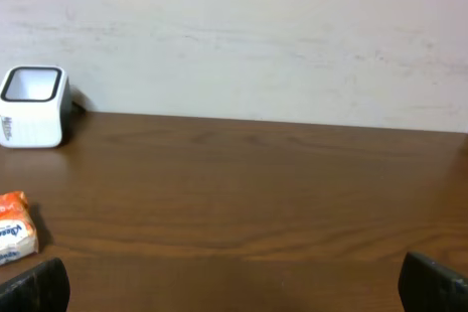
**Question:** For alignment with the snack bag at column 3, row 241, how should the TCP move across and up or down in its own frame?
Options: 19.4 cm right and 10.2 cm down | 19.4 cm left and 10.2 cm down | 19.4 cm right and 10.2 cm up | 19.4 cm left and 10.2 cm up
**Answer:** 19.4 cm left and 10.2 cm down

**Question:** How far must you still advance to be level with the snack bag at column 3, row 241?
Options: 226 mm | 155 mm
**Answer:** 155 mm

